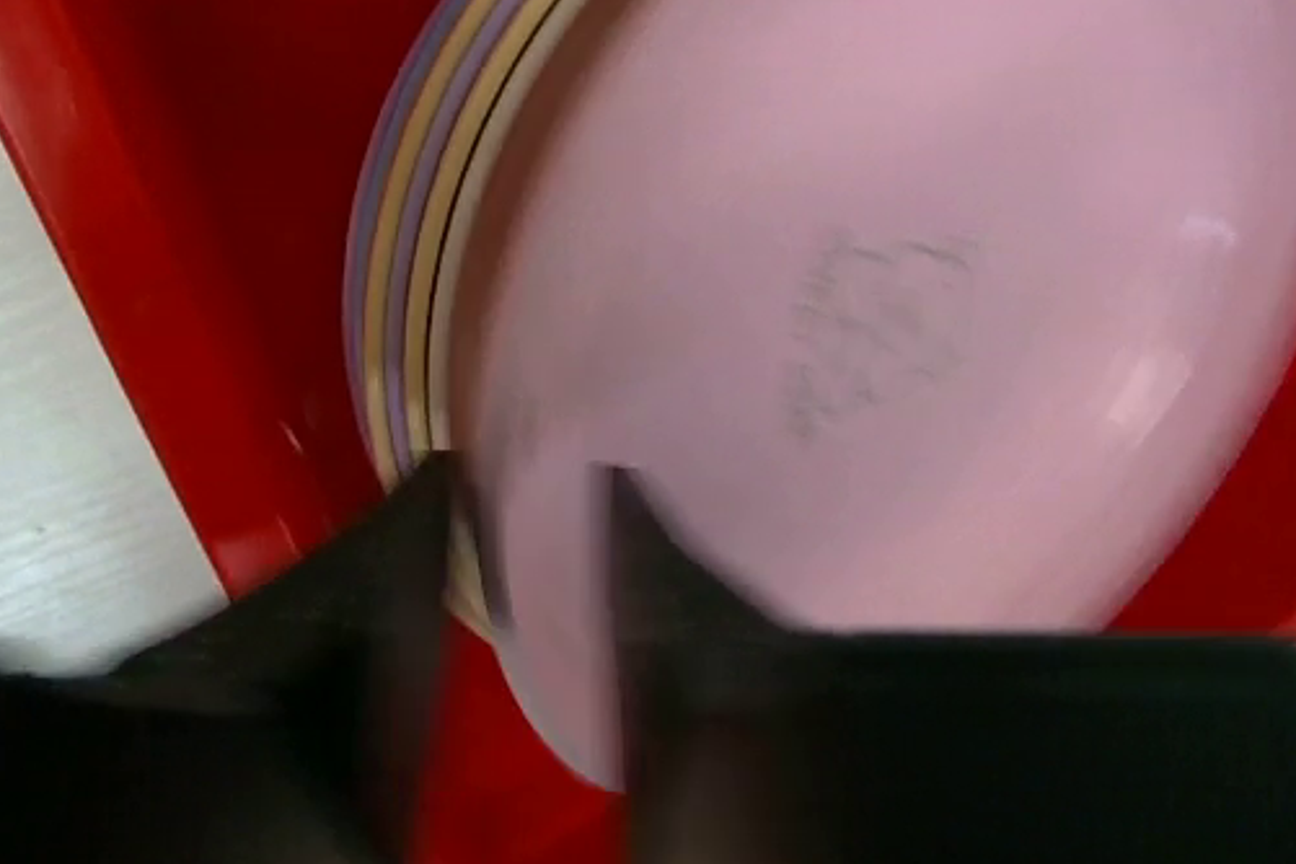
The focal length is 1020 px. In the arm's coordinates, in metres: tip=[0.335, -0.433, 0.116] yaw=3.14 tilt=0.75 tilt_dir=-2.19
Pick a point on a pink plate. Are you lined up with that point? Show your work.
Pink plate: at (901, 254)
Spot straight below the gripper: (488, 451)
Gap right in the picture ≈ 0.090 m
Gap up in the picture ≈ 0.022 m
Picture right, in the arm's axes = (cos(yaw), sin(yaw)) = (cos(3.14), sin(3.14)) = (-1.000, 0.002)
Picture up, in the arm's axes = (-sin(yaw), cos(yaw)) = (-0.002, -1.000)
Move = gap right * picture right + gap up * picture up = 0.090 * (-1.000, 0.002) + 0.022 * (-0.002, -1.000) = (-0.090, -0.022) m
Goal = tip + move = (0.335, -0.433) + (-0.090, -0.022) = (0.245, -0.455) m
Distance to move = sqrt((-0.090)^2 + (-0.022)^2) = 0.093 m
Lined up (within 0.02 m)? 0.093 >= 0.02, so no
